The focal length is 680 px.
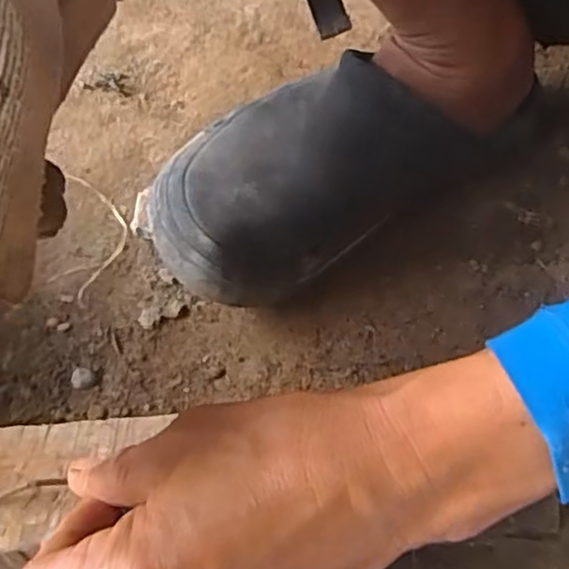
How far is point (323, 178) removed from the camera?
0.36 meters

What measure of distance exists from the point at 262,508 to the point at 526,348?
91 millimetres

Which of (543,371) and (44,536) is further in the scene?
(44,536)

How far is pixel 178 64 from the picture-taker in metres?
0.49

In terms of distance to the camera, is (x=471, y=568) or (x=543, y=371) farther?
(x=471, y=568)

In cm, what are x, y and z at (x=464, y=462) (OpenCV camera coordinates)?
(5.3, 5.2, 19.7)

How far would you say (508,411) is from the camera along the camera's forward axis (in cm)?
19.2

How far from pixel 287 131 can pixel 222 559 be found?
9.60 inches

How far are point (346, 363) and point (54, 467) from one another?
0.14m

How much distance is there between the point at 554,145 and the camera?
1.458 feet

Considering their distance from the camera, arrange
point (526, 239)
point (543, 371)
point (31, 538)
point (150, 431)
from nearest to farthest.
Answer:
point (543, 371), point (31, 538), point (150, 431), point (526, 239)

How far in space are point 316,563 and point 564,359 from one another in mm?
93

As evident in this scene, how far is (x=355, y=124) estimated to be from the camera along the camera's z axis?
360 mm

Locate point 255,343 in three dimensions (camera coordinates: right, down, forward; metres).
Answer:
(-0.014, 0.031, 0.355)

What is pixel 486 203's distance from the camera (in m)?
0.41

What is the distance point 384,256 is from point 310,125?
0.08 meters

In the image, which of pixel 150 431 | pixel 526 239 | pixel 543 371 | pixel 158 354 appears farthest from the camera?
pixel 526 239

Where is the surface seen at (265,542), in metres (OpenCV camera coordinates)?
(-0.005, 0.073, 0.194)

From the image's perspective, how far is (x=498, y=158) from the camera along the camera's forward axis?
432 mm

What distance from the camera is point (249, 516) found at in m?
0.20

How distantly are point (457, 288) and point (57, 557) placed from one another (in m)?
0.24

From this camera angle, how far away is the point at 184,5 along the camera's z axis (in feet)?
1.79

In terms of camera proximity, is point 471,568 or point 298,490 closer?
point 298,490
